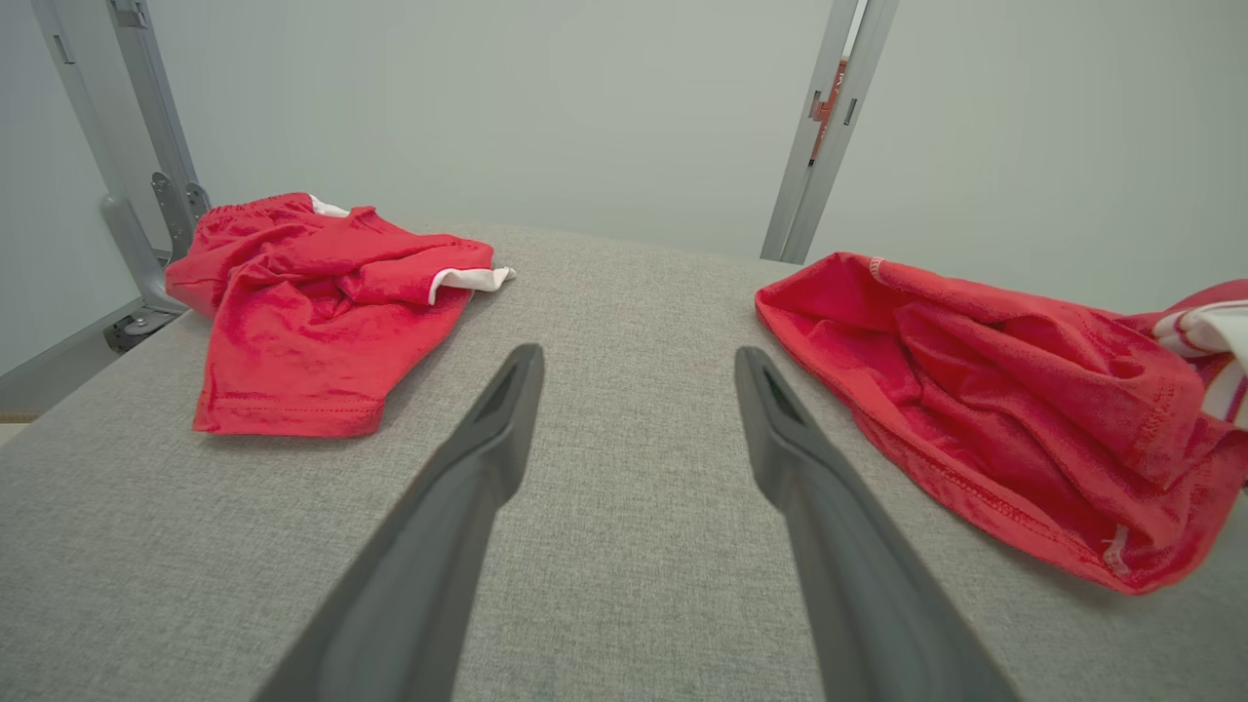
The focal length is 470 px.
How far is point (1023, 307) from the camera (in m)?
0.23
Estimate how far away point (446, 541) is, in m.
0.07
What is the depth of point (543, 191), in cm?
76.0
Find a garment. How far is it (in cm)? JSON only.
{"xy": [1025, 403], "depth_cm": 22.5}
